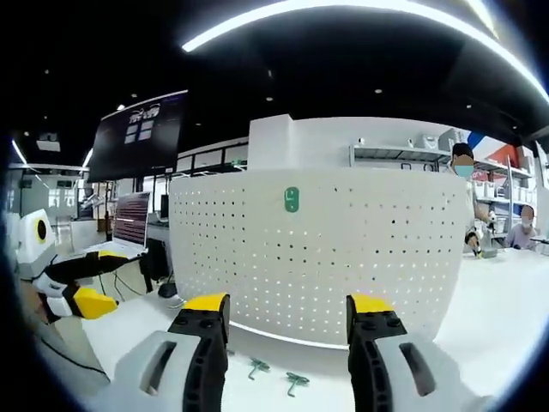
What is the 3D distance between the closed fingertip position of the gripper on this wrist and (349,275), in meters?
0.20

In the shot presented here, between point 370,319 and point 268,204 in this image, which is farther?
point 268,204

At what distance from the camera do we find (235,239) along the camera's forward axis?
1.205 ft

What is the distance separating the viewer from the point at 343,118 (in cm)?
258.0

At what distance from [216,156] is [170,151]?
3831 millimetres

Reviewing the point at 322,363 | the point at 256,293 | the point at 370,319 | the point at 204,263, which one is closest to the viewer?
the point at 370,319

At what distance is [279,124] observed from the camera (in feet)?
9.09

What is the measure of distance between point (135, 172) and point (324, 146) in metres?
2.64

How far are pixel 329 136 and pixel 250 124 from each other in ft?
4.63

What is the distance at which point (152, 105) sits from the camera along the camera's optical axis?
51.6cm

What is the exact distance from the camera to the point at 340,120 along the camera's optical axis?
2.60 meters

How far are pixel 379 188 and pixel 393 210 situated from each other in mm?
44

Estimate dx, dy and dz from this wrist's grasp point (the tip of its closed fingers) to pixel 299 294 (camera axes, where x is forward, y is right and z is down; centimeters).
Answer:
(19.7, 2.0, 10.6)

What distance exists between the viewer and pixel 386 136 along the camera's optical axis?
2.34 meters

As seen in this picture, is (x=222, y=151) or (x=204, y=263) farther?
(x=222, y=151)

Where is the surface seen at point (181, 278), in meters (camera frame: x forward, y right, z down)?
(0.444, -0.298, 0.196)

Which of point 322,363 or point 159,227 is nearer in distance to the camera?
point 322,363

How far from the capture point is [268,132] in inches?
111.26

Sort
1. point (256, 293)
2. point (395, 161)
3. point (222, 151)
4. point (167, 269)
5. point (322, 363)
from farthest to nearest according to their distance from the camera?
point (222, 151) → point (395, 161) → point (167, 269) → point (256, 293) → point (322, 363)

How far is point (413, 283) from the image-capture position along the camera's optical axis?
0.826 feet

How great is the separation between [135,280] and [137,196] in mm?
2027

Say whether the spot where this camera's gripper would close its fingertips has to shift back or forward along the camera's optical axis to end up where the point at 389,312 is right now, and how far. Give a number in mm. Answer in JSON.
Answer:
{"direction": "back", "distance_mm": 57}

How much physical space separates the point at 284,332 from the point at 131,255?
60.9 cm

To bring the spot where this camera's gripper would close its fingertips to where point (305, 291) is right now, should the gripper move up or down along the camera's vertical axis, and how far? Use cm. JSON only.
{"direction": "down", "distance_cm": 9.7}

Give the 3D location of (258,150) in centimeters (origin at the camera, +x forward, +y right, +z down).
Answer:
(288.1, -41.6, -100.4)

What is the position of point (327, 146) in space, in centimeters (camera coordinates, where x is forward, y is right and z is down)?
(268.3, 68.5, -102.1)

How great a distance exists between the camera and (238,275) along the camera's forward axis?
36.9 centimetres
